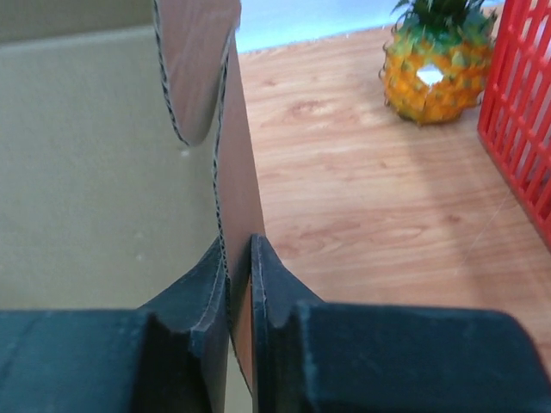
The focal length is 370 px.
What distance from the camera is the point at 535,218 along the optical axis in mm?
311

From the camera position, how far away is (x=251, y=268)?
0.122 metres

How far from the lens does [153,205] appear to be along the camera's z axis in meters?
0.168

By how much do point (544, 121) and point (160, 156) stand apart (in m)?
0.269

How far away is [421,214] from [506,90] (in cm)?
12.0

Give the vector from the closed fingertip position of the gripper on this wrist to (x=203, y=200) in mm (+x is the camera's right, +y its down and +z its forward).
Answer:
(-13, -20, 20)

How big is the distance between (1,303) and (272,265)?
0.195m

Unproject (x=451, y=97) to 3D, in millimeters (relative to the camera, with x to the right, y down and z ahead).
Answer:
(163, -102, 359)

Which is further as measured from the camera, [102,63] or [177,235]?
[177,235]

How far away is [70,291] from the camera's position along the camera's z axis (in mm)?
199

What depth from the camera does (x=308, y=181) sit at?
1.241 ft

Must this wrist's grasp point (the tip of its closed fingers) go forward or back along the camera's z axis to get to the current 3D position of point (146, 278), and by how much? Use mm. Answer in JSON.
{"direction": "forward", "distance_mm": 40}

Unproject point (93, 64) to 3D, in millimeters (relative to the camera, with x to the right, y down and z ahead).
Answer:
(-76, -59, 145)

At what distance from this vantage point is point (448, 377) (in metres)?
0.032

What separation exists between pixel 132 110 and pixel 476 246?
0.943 feet

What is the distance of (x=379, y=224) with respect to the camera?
0.339 meters

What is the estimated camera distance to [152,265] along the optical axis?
0.185 metres

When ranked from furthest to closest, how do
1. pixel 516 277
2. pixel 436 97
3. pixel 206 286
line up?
pixel 436 97
pixel 516 277
pixel 206 286

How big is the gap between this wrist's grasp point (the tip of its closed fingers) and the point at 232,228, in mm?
34

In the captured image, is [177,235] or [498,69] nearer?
[177,235]

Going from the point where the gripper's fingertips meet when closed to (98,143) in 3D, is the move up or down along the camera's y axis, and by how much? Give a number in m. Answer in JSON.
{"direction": "up", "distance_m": 0.045}

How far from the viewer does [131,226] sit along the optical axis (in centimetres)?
17.4

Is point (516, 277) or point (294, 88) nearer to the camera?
point (516, 277)

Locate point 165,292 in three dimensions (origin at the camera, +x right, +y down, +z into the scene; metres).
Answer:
(-0.027, 0.021, 0.089)

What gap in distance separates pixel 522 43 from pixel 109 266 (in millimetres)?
320

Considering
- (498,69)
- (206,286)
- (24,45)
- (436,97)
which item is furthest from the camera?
(436,97)
